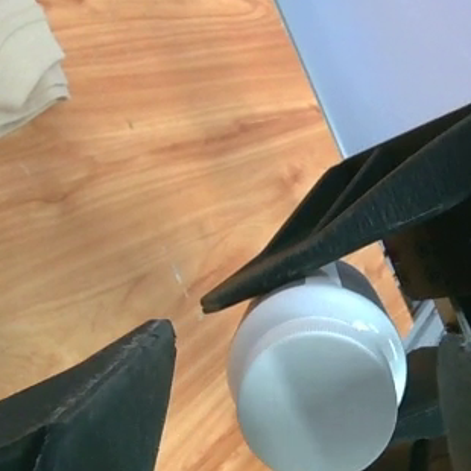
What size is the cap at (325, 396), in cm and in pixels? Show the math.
Real size ≈ 5.1 cm
Opposite edges: (273, 291), (362, 469)
Size in pixels = √((362 - 273)² + (469 - 291)²) = 199 px
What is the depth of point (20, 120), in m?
0.314
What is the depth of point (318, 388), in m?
0.139
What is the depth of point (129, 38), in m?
0.416
